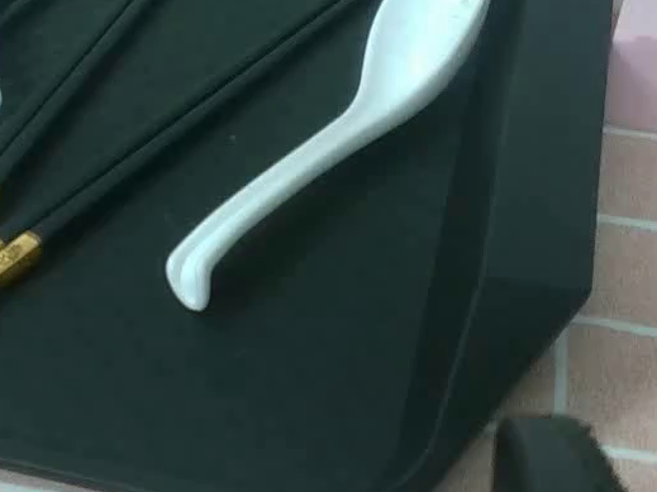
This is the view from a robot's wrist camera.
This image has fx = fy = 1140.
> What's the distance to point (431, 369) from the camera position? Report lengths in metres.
~0.282 m
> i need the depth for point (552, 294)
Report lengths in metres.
~0.274 m
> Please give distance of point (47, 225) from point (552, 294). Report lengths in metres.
~0.136 m
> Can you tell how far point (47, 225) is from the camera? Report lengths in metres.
~0.314 m
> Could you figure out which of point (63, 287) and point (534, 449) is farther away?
Point (63, 287)
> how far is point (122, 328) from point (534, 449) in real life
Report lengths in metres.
~0.198 m
